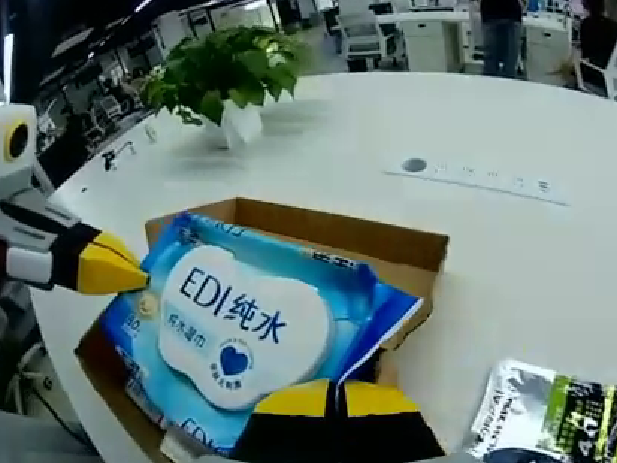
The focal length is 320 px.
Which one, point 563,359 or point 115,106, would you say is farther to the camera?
point 115,106

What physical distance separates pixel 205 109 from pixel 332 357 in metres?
0.590

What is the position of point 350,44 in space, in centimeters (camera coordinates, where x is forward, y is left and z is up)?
(295.5, -41.4, 203.5)

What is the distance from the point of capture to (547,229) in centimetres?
31.4

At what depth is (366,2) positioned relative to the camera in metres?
4.223

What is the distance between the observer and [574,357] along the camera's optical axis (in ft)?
0.643

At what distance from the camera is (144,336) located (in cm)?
16.4

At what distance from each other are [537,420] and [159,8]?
7507mm

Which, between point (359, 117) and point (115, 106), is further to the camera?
point (115, 106)

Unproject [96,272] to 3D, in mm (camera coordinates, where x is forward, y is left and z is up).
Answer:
(158, 129, -23)

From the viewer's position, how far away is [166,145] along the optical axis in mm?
984

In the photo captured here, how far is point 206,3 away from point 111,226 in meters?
6.660

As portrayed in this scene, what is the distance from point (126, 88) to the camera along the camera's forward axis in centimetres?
519.0

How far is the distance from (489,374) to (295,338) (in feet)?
0.666

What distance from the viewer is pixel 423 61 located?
263.2cm

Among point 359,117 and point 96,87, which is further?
point 96,87

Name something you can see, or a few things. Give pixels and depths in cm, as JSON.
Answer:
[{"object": "smooth white table", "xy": [601, 263], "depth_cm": 24.9}]

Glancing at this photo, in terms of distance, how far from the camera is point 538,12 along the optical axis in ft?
8.778
